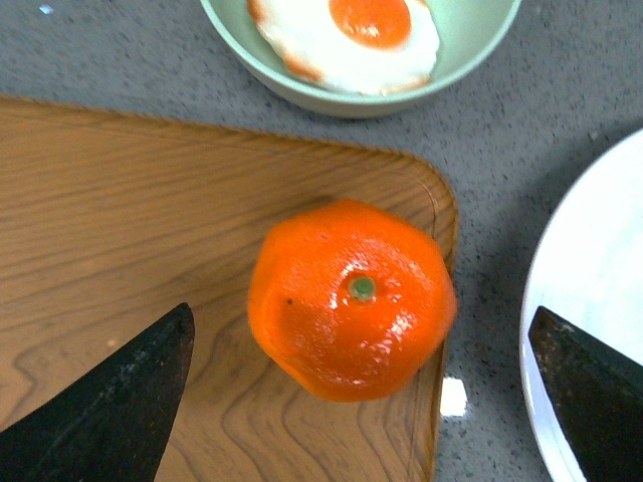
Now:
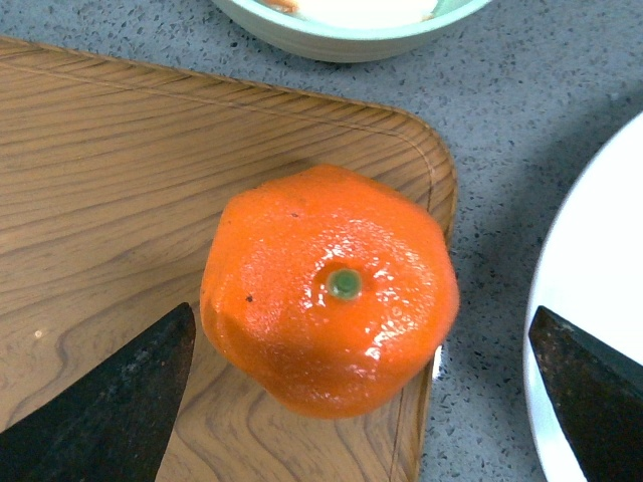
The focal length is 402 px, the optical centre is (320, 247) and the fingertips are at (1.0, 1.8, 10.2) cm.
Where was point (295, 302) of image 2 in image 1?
[324, 304]
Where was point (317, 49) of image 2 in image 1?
[337, 109]
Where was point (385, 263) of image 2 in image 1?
[393, 273]
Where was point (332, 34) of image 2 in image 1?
[348, 99]
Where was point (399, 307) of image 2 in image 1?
[405, 307]
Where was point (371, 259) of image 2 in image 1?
[382, 270]
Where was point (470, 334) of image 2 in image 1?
[476, 345]
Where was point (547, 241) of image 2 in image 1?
[535, 256]
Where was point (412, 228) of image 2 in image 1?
[414, 245]
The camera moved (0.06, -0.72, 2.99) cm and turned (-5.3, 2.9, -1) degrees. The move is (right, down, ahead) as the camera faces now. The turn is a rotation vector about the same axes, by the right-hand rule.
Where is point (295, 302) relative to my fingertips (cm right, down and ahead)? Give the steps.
In image 1: (324, 304)
Lens distortion: small
Corrected for the turn = (324, 304) rotated by (5.3, -2.9, 1) degrees = (303, 266)
Parallax in y = 266 - 302 = -36 px
Pixels from centre = 266 - 247 = 19 px
Depth = (focal length · move down - pixels from centre · move ahead) / parallax = (402 · (-0.72) - 19 · 2.99) / (-36) = (-289.44 - 56.81) / (-36) = -346.25 / (-36) = 9.6 cm
Right of the camera = (x - centre x) · depth / focal length = (295 - 320) · 9.6 / 402 = -0.6 cm
Down from the camera = (y - centre y) · depth / focal length = (302 - 247) · 9.6 / 402 = 1.3 cm
From the fingertips = (right, down, depth) - fingertips = (-0.6, 1.3, 9.6) - (1.0, 1.8, 10.2) = (-1.6, -0.5, -0.6) cm
If I closed now, would that point be between the fingertips? yes
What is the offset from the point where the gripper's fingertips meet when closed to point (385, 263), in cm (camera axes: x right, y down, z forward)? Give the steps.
In image 1: (393, 273)
Lens distortion: small
Corrected for the turn = (393, 273) rotated by (5.3, -2.9, 1) degrees = (372, 237)
Parallax in y = 237 - 263 = -26 px
Pixels from centre = 237 - 247 = -10 px
Depth = (focal length · move down - pixels from centre · move ahead) / parallax = (402 · (-0.72) - (-10) · 2.99) / (-26) = (-289.44 - (-29.9)) / (-26) = -259.54 / (-26) = 10.0 cm
Right of the camera = (x - centre x) · depth / focal length = (385 - 320) · 10.0 / 402 = 1.6 cm
Down from the camera = (y - centre y) · depth / focal length = (263 - 247) · 10.0 / 402 = 0.4 cm
From the fingertips = (right, down, depth) - fingertips = (1.6, 0.4, 10.0) - (1.0, 1.8, 10.2) = (0.6, -1.4, -0.2) cm
If I closed now, would that point be between the fingertips? maybe
